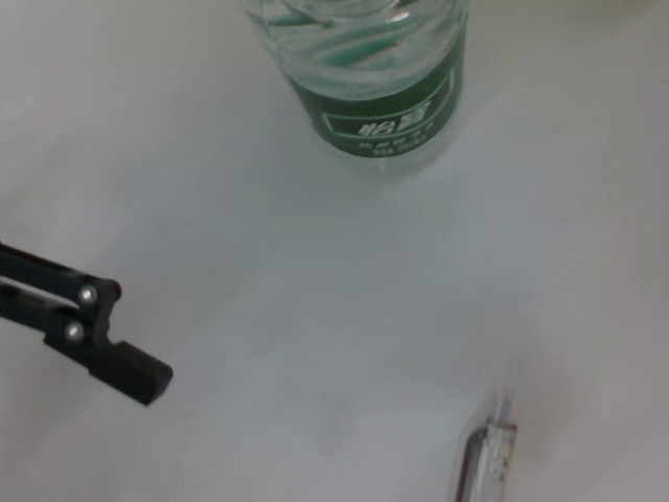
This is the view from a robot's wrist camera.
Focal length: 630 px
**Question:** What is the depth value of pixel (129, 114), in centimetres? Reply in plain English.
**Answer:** The camera is 27.3 cm from pixel (129, 114).

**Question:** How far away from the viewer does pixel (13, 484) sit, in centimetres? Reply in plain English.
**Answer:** Roughly 25.3 cm.

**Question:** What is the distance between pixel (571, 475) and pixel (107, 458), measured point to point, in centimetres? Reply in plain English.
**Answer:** About 17.3 cm.

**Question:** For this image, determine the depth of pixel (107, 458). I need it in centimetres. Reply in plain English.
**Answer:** Somewhere near 24.9 cm.

